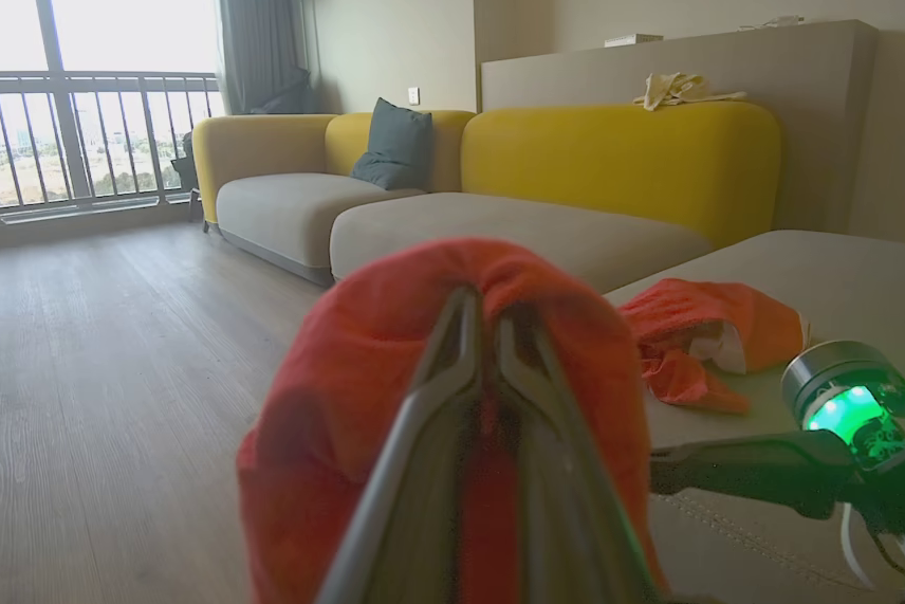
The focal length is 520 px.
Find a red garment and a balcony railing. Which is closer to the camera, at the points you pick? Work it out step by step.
Red garment: at (307, 474), depth ≈ 10.0 cm
Balcony railing: at (76, 132), depth ≈ 275.4 cm
Depths: 10.0 < 275.4
Answer: red garment
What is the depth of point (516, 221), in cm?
132.6
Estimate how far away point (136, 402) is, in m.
1.175
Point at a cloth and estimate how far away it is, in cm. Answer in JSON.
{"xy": [701, 323], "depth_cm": 52.8}
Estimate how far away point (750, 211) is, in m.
1.308
